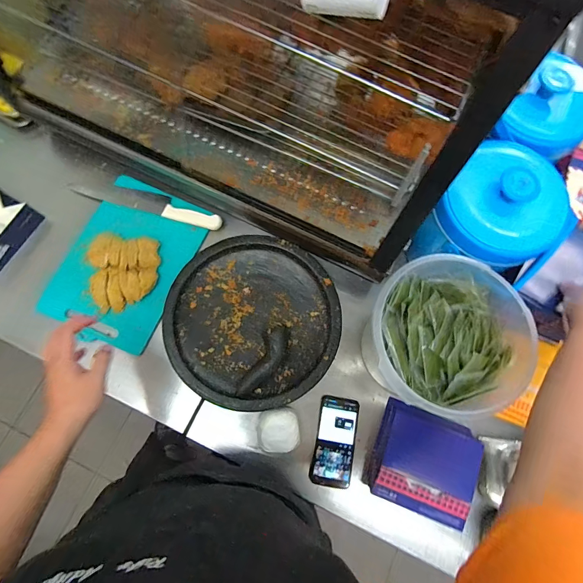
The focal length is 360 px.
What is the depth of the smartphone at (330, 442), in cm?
72.6
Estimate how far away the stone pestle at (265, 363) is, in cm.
70.3
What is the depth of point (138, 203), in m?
0.825
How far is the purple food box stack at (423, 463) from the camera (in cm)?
70.1
